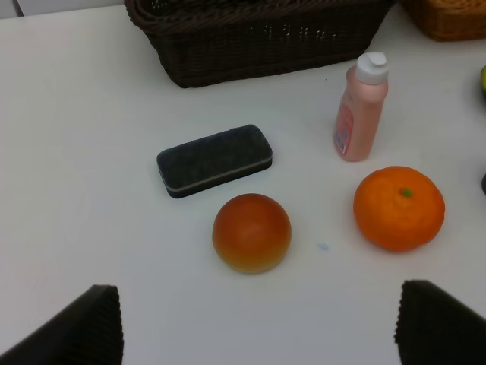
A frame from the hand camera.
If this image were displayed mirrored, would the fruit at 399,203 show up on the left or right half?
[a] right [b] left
b
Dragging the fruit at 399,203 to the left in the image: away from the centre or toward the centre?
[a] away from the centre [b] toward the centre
b
